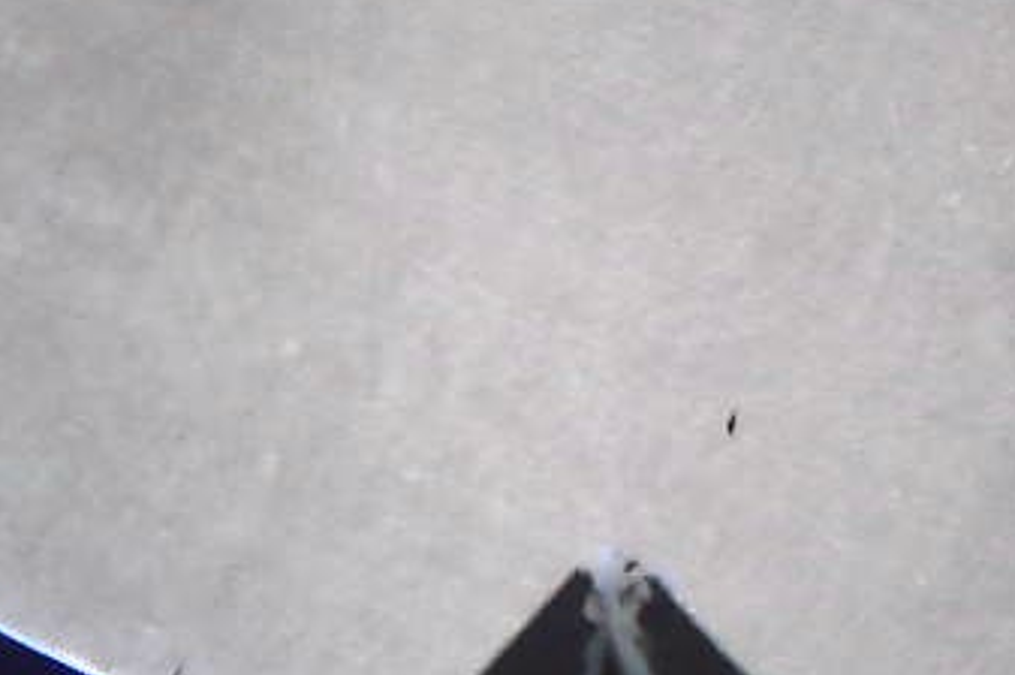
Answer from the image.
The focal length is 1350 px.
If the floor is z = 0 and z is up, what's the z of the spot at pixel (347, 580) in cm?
0.0 centimeters.
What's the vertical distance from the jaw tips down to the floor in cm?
22.8 centimeters.
